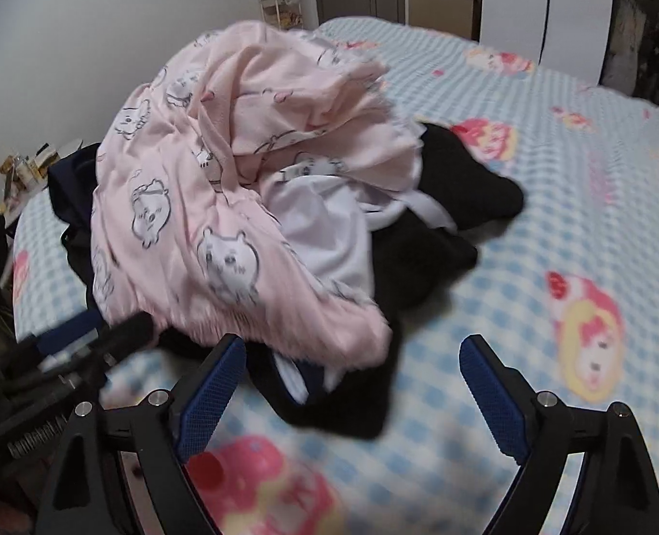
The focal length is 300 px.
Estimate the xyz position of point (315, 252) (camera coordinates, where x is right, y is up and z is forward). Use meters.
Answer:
(-0.007, 0.007, 0.135)

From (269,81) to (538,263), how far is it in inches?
9.23

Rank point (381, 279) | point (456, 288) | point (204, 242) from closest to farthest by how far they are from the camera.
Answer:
point (204, 242) < point (381, 279) < point (456, 288)

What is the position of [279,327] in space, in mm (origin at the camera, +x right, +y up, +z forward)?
(-21, -25, 122)

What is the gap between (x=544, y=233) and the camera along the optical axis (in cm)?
21.3

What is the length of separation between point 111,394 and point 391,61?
768 millimetres

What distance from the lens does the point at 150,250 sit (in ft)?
0.44

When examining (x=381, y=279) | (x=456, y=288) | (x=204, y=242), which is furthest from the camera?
(x=456, y=288)

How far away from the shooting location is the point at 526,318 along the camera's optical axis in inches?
6.67

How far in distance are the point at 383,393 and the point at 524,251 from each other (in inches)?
6.35

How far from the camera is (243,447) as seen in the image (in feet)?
0.50

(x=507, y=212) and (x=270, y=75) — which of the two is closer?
(x=270, y=75)

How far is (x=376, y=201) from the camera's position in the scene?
15.8 centimetres

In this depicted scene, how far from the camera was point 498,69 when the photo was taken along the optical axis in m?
0.49

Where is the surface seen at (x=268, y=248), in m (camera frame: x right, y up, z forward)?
(-0.025, 0.008, 0.122)

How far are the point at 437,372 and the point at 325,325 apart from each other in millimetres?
91

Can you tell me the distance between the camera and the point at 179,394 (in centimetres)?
7.1

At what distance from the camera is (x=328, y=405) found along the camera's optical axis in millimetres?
158

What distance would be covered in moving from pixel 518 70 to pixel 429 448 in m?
0.79

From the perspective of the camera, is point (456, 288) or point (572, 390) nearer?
point (572, 390)

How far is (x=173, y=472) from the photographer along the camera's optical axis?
0.144 ft

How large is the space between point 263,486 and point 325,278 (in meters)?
0.13

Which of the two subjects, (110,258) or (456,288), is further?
(456,288)
